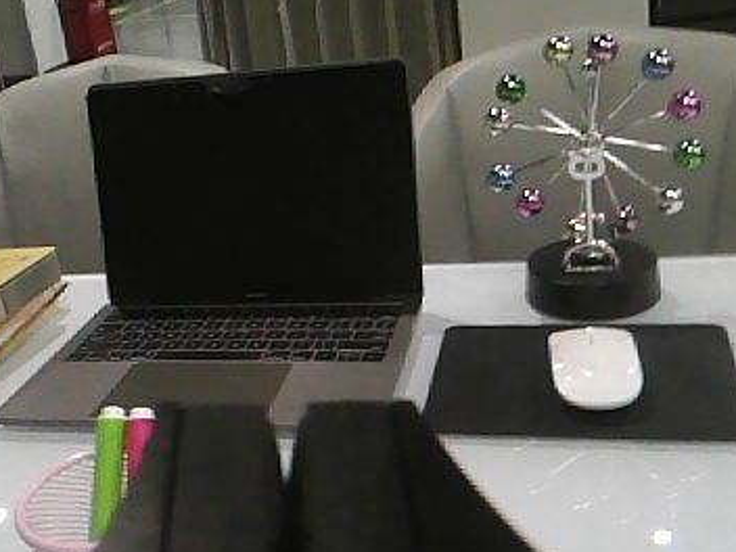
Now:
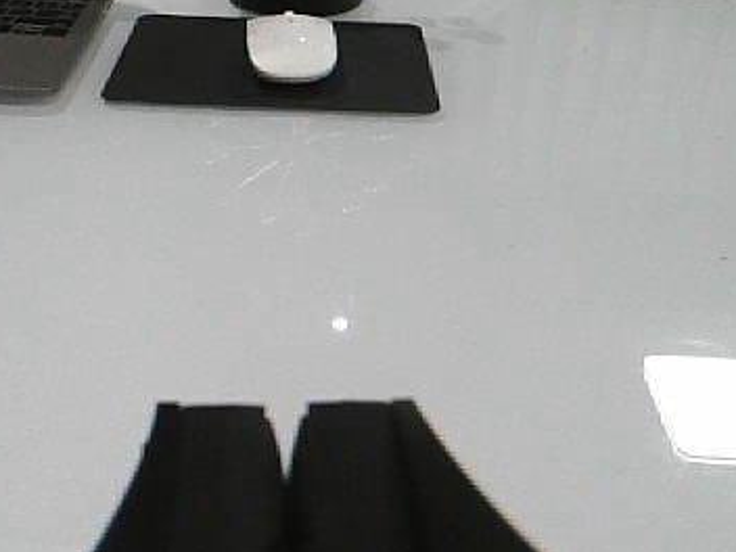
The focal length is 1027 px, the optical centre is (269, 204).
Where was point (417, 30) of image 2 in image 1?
[721, 331]
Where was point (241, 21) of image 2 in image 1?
[542, 333]
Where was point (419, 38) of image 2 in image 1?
[725, 343]
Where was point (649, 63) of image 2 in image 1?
out of view
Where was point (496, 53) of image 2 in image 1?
out of view
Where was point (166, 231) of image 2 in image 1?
out of view
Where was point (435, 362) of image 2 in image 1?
out of view
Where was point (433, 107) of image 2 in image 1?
out of view
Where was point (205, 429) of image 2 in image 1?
on the gripper
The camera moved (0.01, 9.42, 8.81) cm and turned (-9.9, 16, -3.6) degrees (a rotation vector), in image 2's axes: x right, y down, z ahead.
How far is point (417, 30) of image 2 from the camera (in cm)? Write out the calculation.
Match in image 1: (721, 331)
Lens distortion: small
Without the rotation = (721, 331) rotated by (9.9, -16, 3.6) degrees = (404, 166)
Disparity in y = 166 - 30 = 136 px
Pixels from centre = 166 - 204 = -38 px
Depth = (focal length × move down - pixels from centre × move ahead) / disparity = (1027 × 9.42 - (-38) × 8.81) / 136 = (9674.34 - (-334.78)) / 136 = 10009.12 / 136 = 73.6 cm
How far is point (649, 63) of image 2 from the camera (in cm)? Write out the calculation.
Match in image 1: out of view, so can't triangulate
Depth by eye ≈ 70.3 cm
